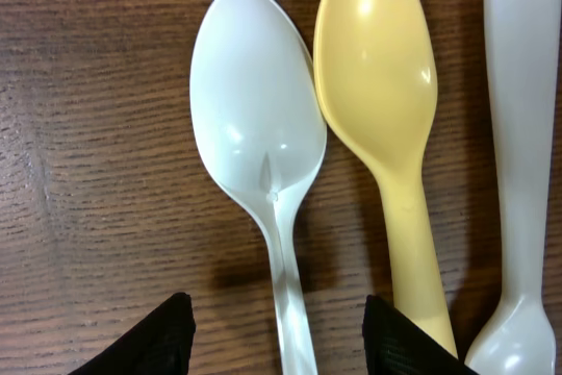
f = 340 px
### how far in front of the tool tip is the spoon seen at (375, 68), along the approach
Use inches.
The spoon seen at (375, 68): 0.8 inches.

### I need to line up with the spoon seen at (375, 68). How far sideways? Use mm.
Close to 25 millimeters to the right.

